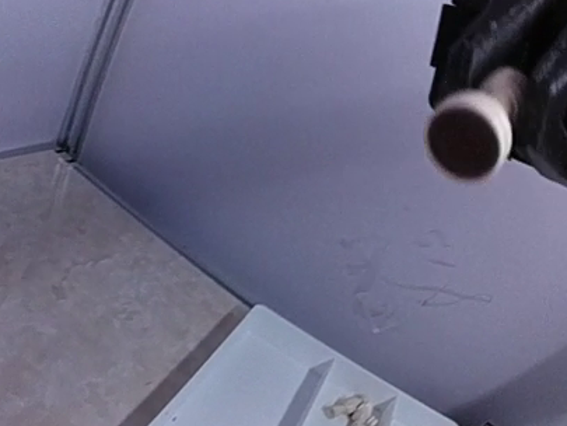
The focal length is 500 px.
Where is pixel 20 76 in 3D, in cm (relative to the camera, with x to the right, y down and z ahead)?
(-35.3, -18.3, 58.2)

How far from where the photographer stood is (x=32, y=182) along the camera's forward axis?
0.577 metres

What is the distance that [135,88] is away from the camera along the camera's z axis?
67.4cm

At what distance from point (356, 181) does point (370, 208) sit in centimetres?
3.6

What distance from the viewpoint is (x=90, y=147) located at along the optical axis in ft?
2.403

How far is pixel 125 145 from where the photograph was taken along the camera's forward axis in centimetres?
70.2

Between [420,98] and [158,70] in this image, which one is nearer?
[420,98]

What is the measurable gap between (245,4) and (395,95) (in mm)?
220

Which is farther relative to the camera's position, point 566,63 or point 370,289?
point 370,289

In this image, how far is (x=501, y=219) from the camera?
519 mm

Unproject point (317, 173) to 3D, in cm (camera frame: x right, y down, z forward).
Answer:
(4.0, -4.8, 59.5)

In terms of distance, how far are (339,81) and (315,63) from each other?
3.6 centimetres

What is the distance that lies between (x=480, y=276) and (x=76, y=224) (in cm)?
48.0

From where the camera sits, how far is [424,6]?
498 mm

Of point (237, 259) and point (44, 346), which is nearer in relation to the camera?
point (44, 346)

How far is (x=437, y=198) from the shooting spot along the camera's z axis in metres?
0.544

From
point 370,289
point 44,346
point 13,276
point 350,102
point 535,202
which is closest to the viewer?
point 44,346

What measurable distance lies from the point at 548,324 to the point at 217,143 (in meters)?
0.473

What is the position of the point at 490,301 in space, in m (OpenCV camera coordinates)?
(0.245, 0.105, 0.544)

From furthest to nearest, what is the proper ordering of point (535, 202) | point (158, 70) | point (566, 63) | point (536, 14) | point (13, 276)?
point (158, 70) > point (535, 202) > point (13, 276) > point (536, 14) > point (566, 63)

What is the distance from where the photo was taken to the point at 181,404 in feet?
1.324

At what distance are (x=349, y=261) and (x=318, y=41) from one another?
268 millimetres

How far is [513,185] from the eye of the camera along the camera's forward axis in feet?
1.658
